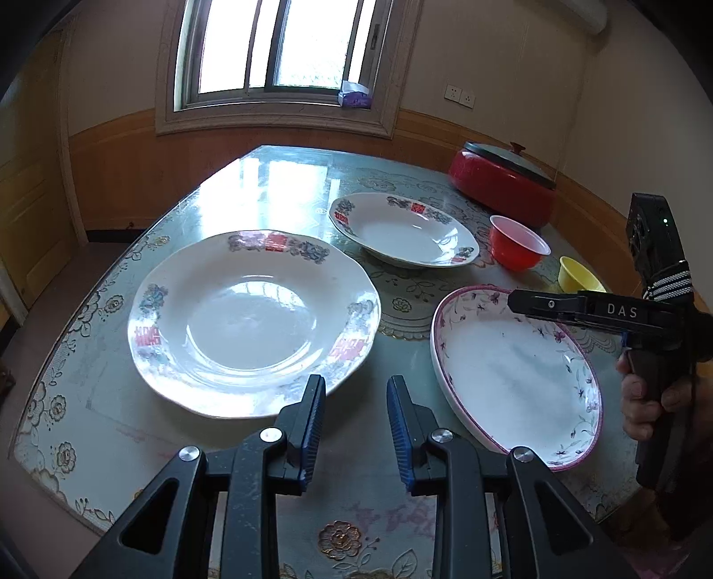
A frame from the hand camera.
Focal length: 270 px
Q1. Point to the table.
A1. (268, 178)

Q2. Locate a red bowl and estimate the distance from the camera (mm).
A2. (517, 243), 342 mm

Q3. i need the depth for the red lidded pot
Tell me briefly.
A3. Roughly 549 mm from the viewpoint.

